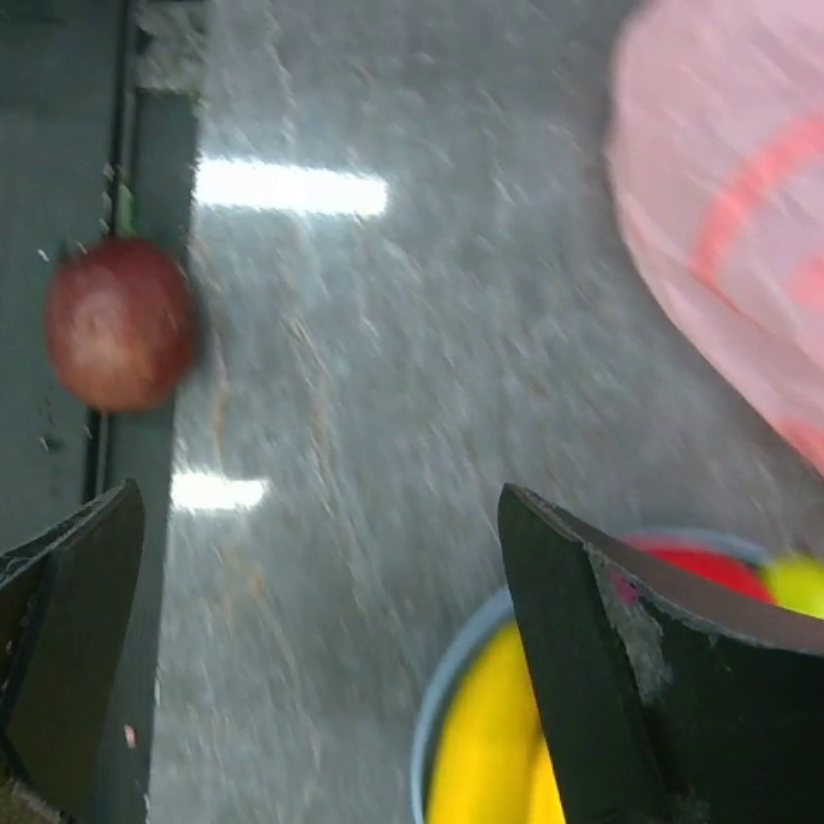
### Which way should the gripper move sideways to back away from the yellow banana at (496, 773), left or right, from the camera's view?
left

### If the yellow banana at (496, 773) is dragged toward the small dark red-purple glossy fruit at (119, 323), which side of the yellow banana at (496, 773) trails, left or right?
right

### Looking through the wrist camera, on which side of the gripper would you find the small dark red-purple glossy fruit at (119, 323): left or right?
left

